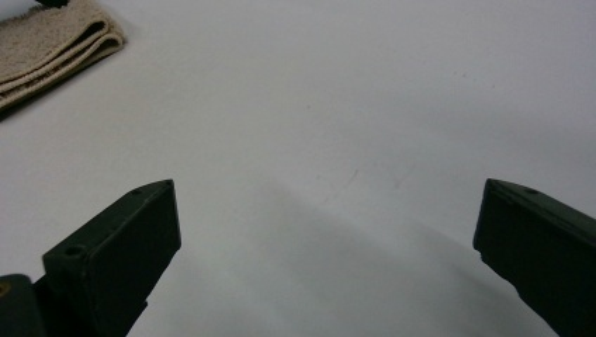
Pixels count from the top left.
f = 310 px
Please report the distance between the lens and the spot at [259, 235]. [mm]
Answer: 132 millimetres
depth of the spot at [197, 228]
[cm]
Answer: 13.9 centimetres
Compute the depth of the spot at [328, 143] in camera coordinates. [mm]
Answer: 151 millimetres
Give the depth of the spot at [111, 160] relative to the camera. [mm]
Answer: 176 millimetres
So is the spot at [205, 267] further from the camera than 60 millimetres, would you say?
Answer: Yes
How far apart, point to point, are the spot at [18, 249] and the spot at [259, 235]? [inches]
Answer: 5.0 inches
